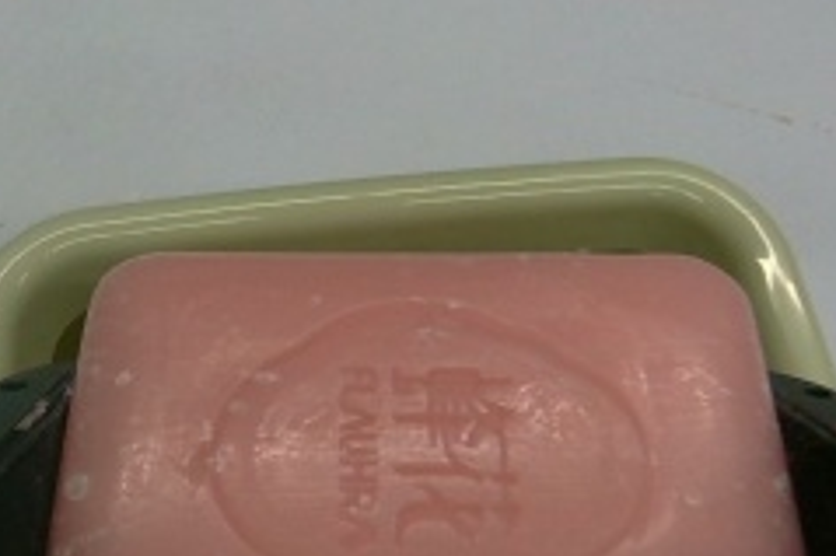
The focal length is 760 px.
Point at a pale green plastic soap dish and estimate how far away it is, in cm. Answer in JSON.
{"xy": [620, 204], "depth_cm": 11.6}
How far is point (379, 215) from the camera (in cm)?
11.4
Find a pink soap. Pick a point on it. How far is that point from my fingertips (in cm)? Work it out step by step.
Where the fingertips would meet: pixel (390, 411), depth ≈ 11.4 cm
Pink soap: pixel (424, 526), depth ≈ 7.0 cm
Ahead = object depth − fingertip depth = 7.0 − 11.4 = -4.4 cm
Right of the fingertips ≈ 0.0 cm
Down from the fingertips ≈ 0.8 cm
Distance = √(ahead² + right² + down²) = √((-4.4)² + 0.0² + 0.8²) = 4.5 cm
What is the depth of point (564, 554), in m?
0.069
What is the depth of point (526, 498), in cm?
7.1
